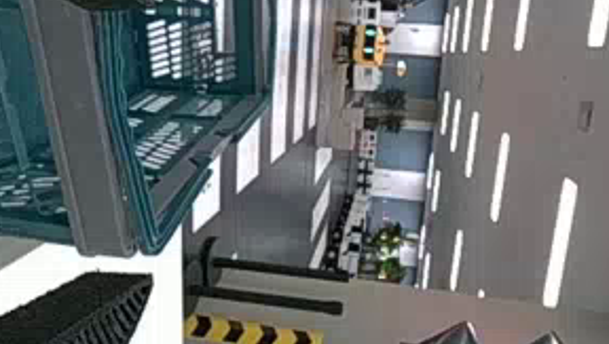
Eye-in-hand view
Find which of the spot at [415, 203] and the spot at [132, 224] lies farther from the camera.
The spot at [415, 203].
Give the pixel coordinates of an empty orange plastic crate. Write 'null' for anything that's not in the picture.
null
Estimate the camera's range to the spot at [569, 64]. I need it in centimetres.
415 centimeters.
